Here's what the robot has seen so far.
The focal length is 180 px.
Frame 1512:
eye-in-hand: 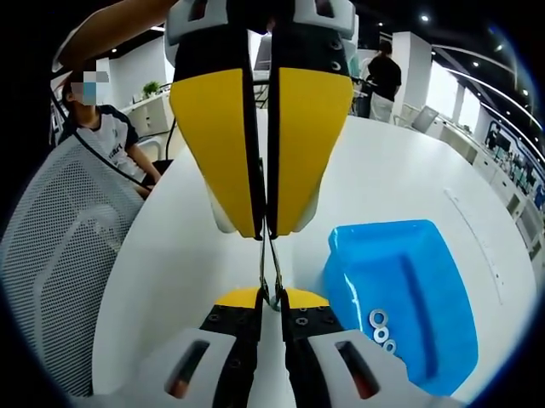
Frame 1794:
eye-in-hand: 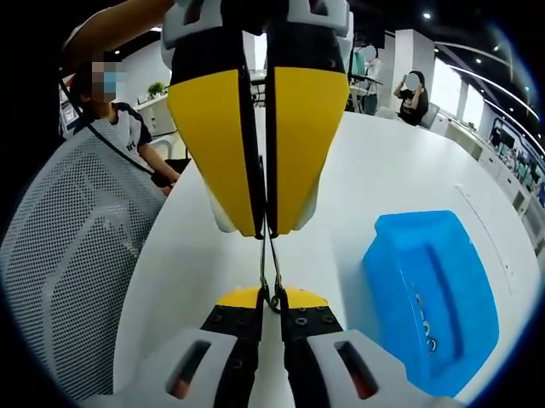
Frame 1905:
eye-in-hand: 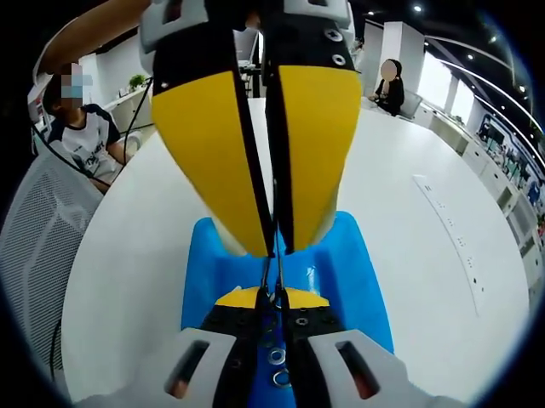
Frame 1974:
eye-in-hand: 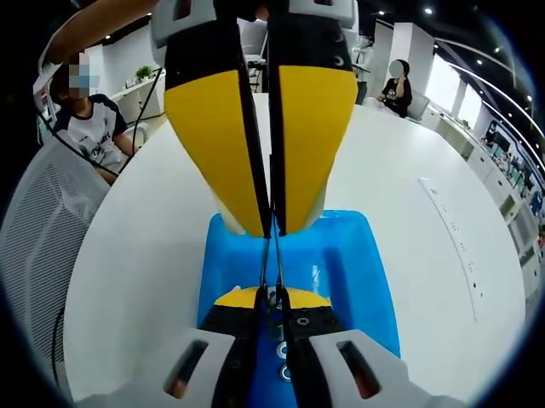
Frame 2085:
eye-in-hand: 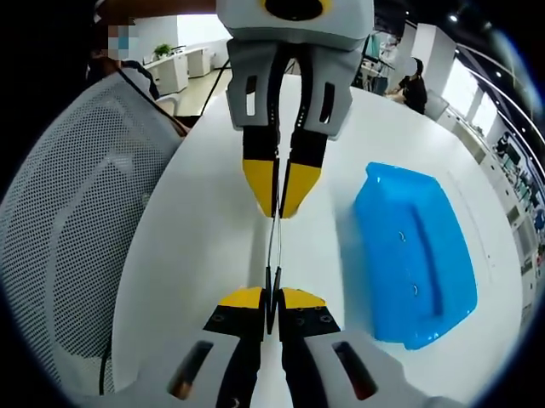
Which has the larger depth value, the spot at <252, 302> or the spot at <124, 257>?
spot at <124, 257>
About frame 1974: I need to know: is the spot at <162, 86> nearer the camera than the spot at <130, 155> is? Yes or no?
No.
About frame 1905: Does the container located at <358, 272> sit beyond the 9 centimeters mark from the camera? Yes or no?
Yes.
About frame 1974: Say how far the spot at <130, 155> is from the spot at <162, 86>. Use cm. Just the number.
276.5
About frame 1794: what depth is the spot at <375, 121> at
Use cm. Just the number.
50.8
